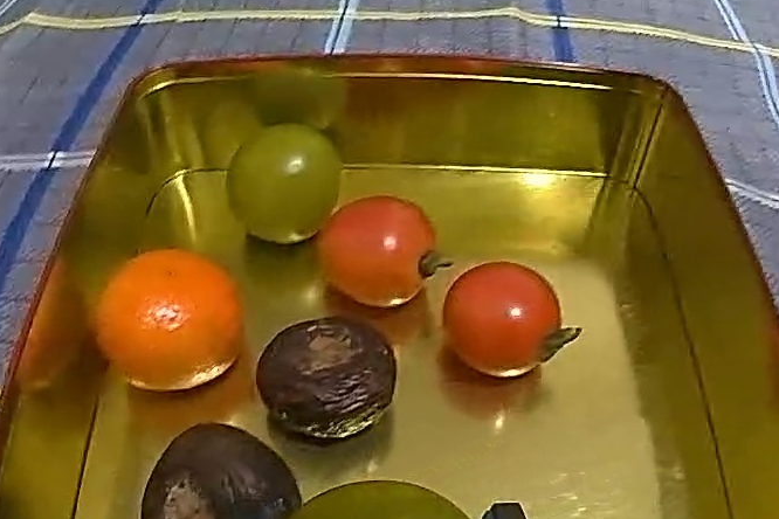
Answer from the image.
Query: If the orange mandarin at pixel column 169, row 318 were pushed to the left in the image, would it end up nearer the photo's centre?
Result: No
Query: Which vertical edge of the picture, right or left, is furthest from the gold tin tray at pixel column 757, row 292?
Result: Left
